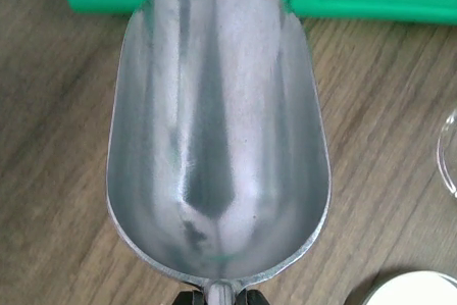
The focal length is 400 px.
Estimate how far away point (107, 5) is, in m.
0.223
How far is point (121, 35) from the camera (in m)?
0.248
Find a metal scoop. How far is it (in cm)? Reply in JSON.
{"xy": [217, 176], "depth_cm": 10.5}
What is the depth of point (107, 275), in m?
0.237
